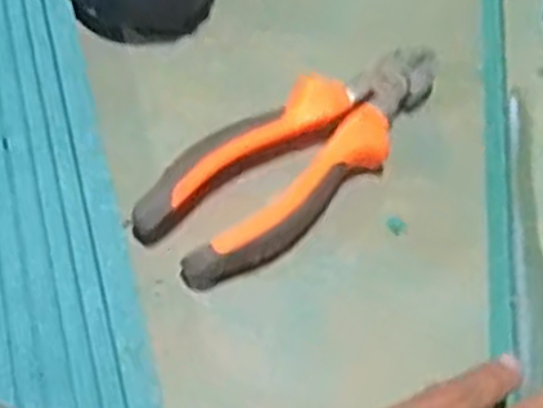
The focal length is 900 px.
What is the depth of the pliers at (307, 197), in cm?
37.8
